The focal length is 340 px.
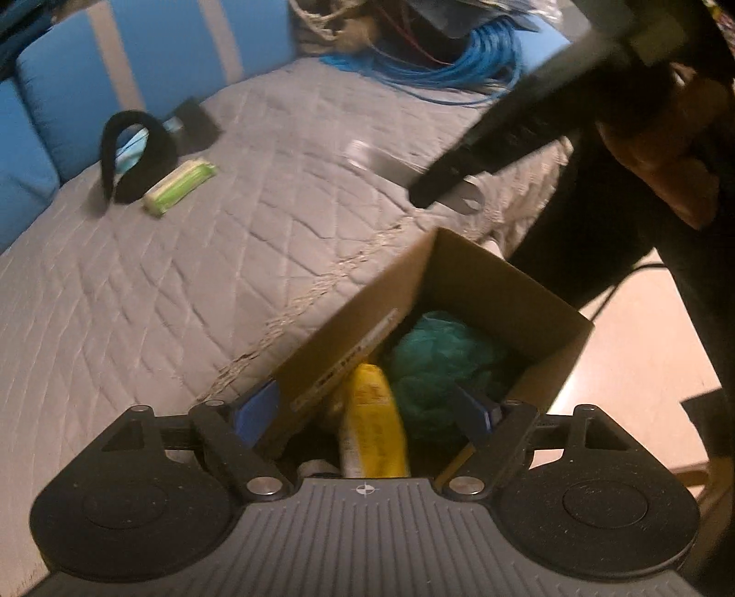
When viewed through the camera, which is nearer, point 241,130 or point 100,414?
point 100,414

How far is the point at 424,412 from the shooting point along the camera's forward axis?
0.277 metres

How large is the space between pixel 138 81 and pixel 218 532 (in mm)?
714

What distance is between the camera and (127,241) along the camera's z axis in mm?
339

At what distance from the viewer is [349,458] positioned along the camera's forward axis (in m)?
0.265

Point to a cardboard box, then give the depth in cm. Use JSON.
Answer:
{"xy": [463, 270], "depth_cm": 30.2}

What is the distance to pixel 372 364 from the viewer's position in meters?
0.317

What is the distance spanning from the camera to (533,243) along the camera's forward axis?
38.2 cm

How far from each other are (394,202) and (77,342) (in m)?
0.375

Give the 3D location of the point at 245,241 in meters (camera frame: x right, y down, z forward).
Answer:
(-0.119, -0.065, 0.322)

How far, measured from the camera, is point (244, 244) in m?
0.320

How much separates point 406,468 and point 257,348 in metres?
0.163

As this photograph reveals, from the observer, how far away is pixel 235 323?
0.277 m

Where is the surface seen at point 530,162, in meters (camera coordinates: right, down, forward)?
(0.268, -0.234, 0.472)

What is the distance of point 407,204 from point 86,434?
0.401 m

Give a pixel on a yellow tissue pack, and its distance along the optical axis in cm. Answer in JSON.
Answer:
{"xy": [372, 427], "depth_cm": 27.2}

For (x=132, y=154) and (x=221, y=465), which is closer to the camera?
(x=221, y=465)

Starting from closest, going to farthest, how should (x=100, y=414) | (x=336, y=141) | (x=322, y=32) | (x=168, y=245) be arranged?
(x=100, y=414) < (x=168, y=245) < (x=336, y=141) < (x=322, y=32)

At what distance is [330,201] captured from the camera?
13.75 inches
